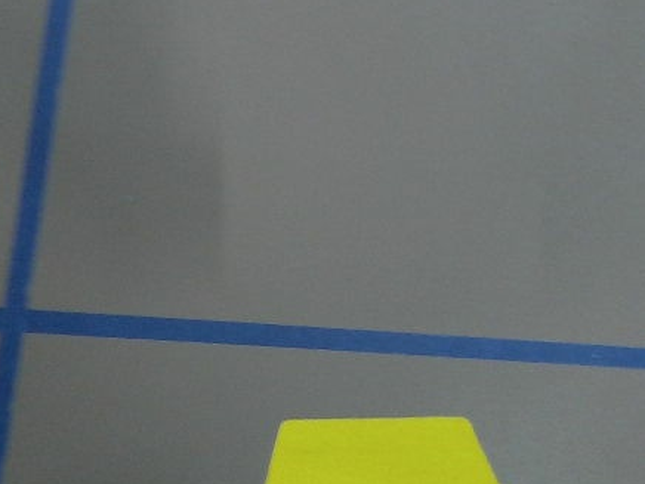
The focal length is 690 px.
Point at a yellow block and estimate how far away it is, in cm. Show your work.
Location: (336, 466)
Edges: (269, 466), (490, 466)
Apparent size = 490 - 269 = 221 px
Physical size ~ 4.5 cm
Distance = focal length * physical size / apparent size = 690 * 4.5 / 221 = 14.0 cm
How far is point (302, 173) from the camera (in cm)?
31.1
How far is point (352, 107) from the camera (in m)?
0.32
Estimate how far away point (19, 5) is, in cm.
29.9
